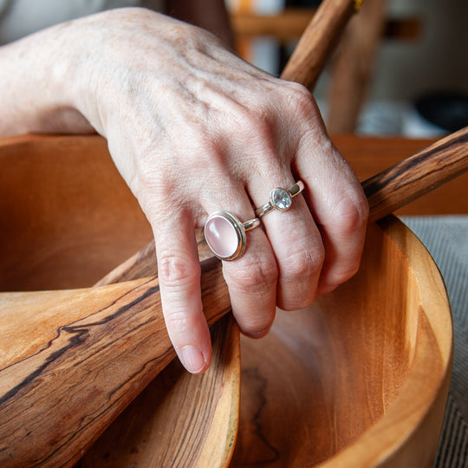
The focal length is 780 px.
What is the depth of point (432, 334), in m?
0.236
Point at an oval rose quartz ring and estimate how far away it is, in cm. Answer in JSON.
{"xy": [227, 235], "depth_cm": 26.5}
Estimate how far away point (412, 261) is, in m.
0.264
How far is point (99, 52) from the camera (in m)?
0.322
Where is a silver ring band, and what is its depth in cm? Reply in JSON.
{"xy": [280, 199], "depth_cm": 26.6}
